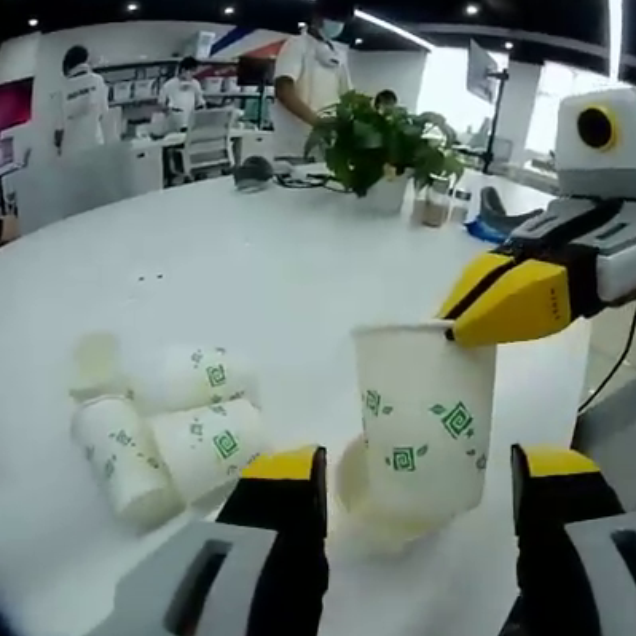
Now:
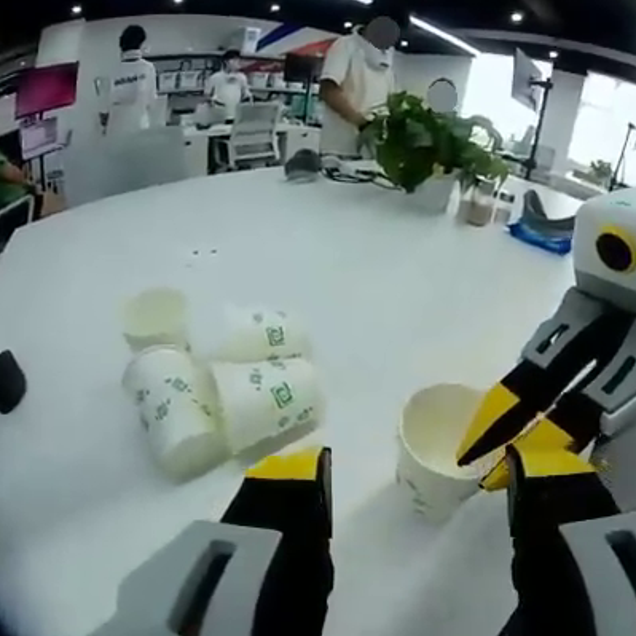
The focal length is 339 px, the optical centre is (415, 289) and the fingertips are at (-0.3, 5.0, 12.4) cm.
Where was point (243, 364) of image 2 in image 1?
[185, 411]
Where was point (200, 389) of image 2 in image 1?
[144, 442]
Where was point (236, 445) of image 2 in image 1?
[188, 496]
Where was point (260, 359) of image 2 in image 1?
[202, 403]
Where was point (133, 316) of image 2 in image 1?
[77, 363]
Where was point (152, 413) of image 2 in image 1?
[101, 470]
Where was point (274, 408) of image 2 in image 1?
[219, 459]
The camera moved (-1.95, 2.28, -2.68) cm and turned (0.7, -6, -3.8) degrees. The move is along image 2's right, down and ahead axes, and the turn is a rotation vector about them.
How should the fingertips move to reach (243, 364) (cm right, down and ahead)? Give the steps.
In image 1: (185, 411)
Lens distortion: too large to triangulate
Depth by eye ≈ 23.3 cm
Right of the camera ≈ -13.3 cm
Down from the camera ≈ 5.7 cm
Offset = (right, down, depth) − fingertips = (-13.3, 5.7, 23.3) − (-0.3, 5.0, 12.4) = (-13.0, 0.7, 10.9) cm
Would closing now pinch that exact spot? no
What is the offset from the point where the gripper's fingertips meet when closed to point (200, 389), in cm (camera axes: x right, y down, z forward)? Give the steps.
In image 1: (144, 442)
Lens distortion: too large to triangulate
Depth by eye ≈ 21.3 cm
Right of the camera ≈ -16.6 cm
Down from the camera ≈ 7.7 cm
Offset = (right, down, depth) − fingertips = (-16.6, 7.7, 21.3) − (-0.3, 5.0, 12.4) = (-16.3, 2.7, 8.9) cm
Would closing now pinch that exact spot? no
